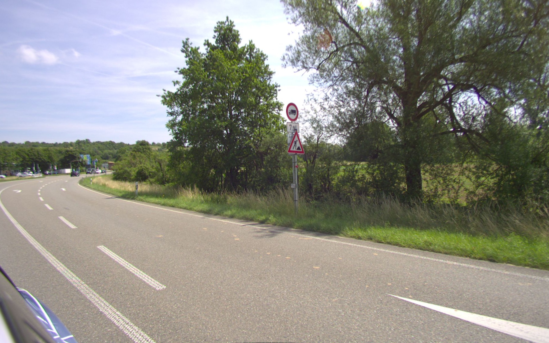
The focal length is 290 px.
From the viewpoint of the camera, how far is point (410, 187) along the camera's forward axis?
1478cm

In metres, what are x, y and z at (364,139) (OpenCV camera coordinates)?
(4.45, -1.42, 13.43)

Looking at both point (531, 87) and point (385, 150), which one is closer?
point (531, 87)

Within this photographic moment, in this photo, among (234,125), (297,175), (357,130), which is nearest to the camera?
(357,130)

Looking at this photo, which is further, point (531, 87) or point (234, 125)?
point (234, 125)

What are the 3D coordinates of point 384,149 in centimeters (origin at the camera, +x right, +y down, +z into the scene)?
(574, -104, 1436)

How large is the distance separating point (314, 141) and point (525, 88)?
9427mm

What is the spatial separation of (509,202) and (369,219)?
205 inches

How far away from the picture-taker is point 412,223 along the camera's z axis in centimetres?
757

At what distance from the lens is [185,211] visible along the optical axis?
11.7 meters

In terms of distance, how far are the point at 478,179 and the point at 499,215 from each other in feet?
9.64

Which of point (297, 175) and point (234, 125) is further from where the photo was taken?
point (234, 125)

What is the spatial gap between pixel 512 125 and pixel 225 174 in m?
18.7

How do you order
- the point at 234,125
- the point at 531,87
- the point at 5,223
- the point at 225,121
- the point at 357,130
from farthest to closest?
the point at 225,121 → the point at 234,125 → the point at 357,130 → the point at 5,223 → the point at 531,87

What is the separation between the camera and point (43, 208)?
43.2 ft

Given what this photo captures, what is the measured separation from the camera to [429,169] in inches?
504

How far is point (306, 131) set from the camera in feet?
56.9

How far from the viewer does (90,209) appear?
12406 millimetres

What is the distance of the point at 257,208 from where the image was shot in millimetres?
11597

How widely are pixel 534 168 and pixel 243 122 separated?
1818 centimetres

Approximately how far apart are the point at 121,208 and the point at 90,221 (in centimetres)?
399

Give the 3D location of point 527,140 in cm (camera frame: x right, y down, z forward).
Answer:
(909, -103, 1007)

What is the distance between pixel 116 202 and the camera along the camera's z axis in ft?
52.5
